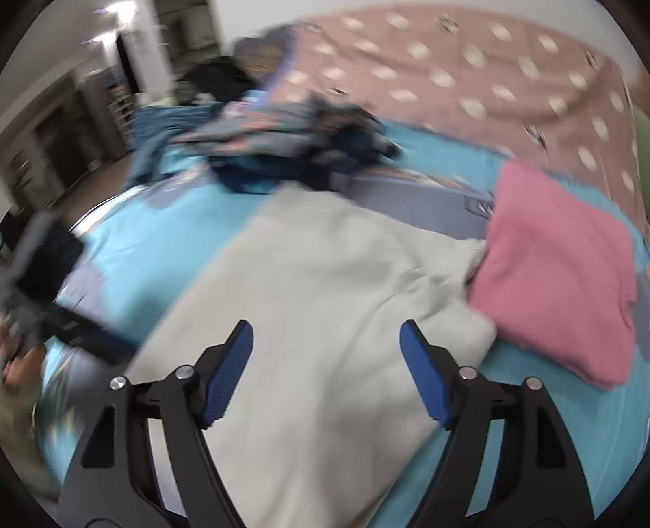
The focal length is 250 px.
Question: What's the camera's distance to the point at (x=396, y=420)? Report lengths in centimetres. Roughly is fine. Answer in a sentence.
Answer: The point at (x=396, y=420) has a depth from the camera of 13 cm.

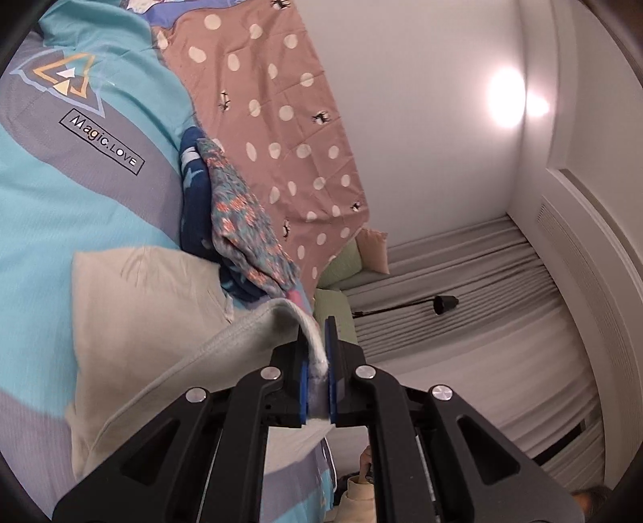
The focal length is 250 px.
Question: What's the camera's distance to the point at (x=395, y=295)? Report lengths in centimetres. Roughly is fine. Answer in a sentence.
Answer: The point at (x=395, y=295) has a depth from the camera of 176 cm.

